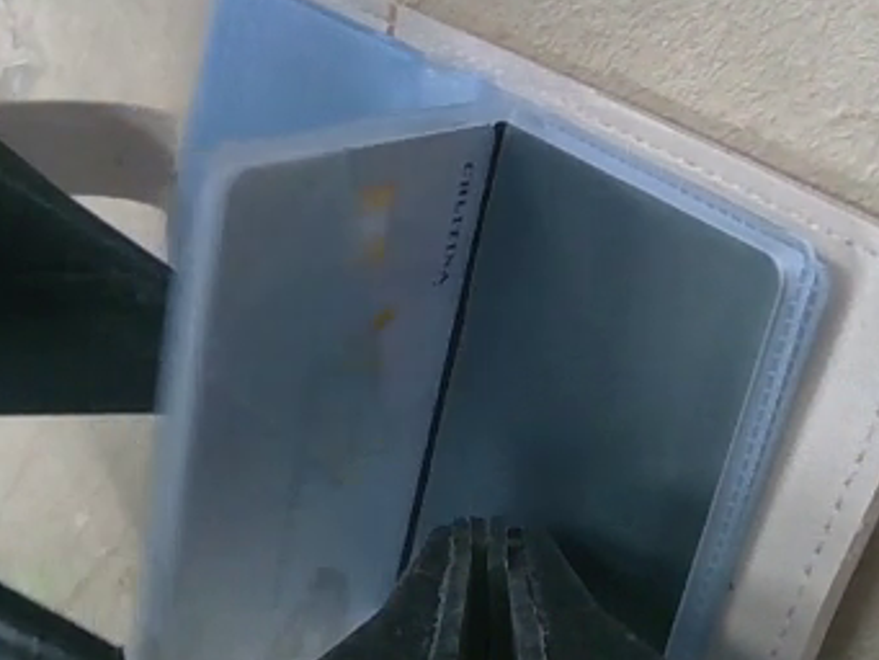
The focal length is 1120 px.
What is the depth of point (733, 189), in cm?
13.6
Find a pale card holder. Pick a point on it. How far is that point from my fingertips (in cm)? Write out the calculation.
Where the fingertips would meet: pixel (489, 567), depth ≈ 14.6 cm
Pale card holder: pixel (529, 318), depth ≈ 15.6 cm
Ahead = object depth − fingertip depth = 15.6 − 14.6 = 1.0 cm
Right of the fingertips ≈ 0.5 cm
Down from the fingertips ≈ -3.2 cm
Distance = √(ahead² + right² + down²) = √(1.0² + 0.5² + (-3.2)²) = 3.4 cm
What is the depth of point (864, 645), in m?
0.129
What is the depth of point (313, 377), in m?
0.144
